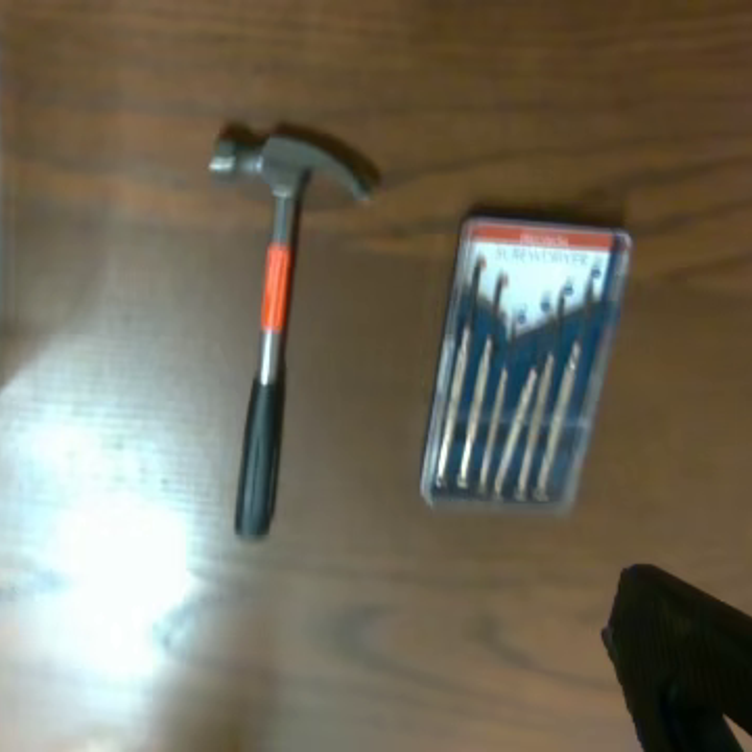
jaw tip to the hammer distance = 22 centimetres
